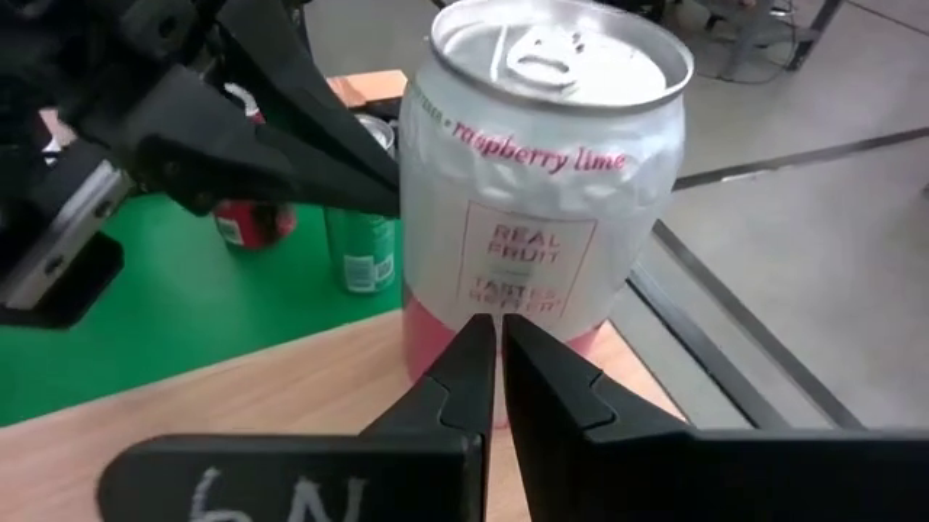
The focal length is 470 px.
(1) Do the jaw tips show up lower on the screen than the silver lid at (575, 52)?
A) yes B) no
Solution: A
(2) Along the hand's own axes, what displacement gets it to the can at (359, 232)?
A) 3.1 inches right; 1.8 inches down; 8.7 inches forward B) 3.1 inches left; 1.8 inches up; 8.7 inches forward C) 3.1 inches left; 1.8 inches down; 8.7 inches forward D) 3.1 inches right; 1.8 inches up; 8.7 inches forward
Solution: C
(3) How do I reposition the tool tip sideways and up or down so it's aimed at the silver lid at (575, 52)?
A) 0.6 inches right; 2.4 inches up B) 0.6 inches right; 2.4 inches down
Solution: A
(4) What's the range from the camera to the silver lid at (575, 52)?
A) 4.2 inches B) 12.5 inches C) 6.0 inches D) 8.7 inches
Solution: A
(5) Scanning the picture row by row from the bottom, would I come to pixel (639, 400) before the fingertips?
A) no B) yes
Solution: B
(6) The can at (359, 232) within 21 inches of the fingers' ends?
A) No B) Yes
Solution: B
